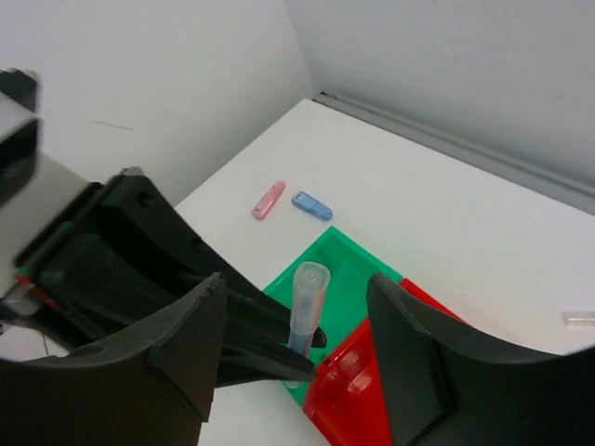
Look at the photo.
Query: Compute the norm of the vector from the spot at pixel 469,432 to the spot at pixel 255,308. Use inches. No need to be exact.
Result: About 5 inches.
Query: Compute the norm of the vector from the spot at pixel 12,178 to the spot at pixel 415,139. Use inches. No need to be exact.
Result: About 24 inches.
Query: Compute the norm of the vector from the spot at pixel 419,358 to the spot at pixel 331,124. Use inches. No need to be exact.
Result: About 27 inches.
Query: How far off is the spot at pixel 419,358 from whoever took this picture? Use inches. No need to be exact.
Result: About 3 inches.
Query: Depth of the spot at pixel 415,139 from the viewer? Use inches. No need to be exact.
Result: About 25 inches.
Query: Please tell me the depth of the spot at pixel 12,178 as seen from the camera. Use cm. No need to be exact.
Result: About 13 centimetres.
